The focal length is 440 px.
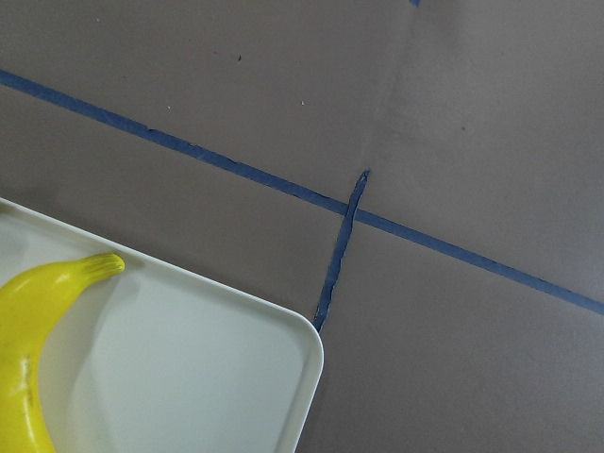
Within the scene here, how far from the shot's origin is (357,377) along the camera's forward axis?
33.8 cm

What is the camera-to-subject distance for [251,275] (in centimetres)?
32.9

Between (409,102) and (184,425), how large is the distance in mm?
313

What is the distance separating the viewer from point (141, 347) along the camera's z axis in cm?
30.1

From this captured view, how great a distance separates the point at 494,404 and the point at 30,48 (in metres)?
0.452

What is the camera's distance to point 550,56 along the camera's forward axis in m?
0.435

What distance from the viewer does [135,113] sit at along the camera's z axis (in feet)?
1.064

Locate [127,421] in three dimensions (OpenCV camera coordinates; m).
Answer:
(-0.116, 0.128, 0.292)

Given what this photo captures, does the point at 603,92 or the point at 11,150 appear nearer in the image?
the point at 11,150

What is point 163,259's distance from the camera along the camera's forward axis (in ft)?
1.033

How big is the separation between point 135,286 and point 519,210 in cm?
33.2

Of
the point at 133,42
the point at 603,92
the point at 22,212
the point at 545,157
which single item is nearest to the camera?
the point at 22,212

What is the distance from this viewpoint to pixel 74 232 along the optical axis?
29.5cm

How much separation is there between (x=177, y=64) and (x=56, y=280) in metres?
0.181

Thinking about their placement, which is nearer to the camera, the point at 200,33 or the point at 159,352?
the point at 159,352

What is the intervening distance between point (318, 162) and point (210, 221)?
98 mm

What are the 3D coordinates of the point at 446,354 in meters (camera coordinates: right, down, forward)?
(0.118, 0.103, 0.360)

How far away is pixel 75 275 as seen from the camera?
277 mm

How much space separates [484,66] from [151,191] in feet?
1.053

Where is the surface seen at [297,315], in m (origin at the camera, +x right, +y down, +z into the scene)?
(-0.003, 0.064, 0.322)

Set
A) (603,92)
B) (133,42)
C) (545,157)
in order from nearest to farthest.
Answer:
1. (133,42)
2. (545,157)
3. (603,92)

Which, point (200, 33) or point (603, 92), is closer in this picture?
point (200, 33)

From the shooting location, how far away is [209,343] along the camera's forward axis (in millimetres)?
312
